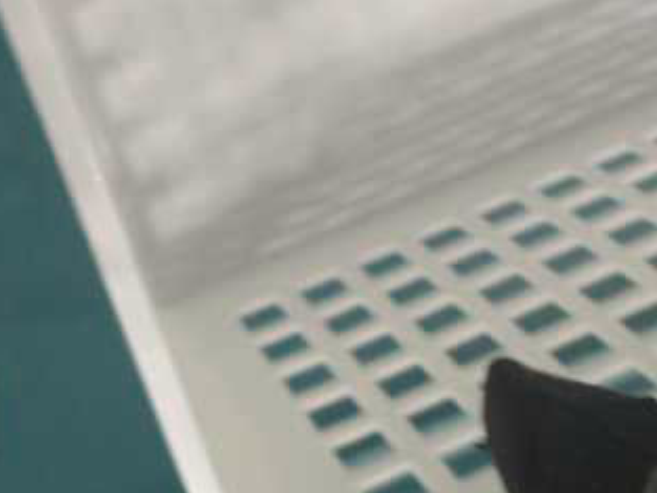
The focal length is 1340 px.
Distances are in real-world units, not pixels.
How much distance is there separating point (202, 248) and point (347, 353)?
5.3cm

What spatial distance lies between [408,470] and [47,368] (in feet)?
0.36

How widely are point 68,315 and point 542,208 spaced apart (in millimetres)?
116

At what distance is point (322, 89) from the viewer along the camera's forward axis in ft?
1.05

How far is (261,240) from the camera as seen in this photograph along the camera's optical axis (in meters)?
0.33

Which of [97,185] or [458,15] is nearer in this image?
[97,185]

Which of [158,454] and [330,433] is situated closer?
[330,433]

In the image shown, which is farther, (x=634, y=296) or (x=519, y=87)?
(x=519, y=87)

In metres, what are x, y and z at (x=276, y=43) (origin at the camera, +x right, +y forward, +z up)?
(-0.012, 0.314, 0.047)

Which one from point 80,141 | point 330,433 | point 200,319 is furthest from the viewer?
point 200,319

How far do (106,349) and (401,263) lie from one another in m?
0.08

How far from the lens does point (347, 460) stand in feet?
0.87

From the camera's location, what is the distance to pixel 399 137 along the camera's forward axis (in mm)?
331

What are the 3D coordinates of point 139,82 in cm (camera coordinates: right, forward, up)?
(-4.3, 30.5, 3.7)

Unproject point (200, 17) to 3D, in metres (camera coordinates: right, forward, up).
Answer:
(-0.029, 0.306, 0.052)

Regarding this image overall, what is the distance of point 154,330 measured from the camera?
7.69 inches

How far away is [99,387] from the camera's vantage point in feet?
1.08

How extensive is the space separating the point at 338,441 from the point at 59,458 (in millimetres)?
99

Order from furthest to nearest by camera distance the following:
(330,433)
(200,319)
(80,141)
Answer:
(200,319) > (330,433) > (80,141)

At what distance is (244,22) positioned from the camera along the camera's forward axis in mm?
310

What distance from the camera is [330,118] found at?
32.4 cm

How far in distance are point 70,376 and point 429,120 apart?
10.8cm

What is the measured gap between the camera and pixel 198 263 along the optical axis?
32.3cm
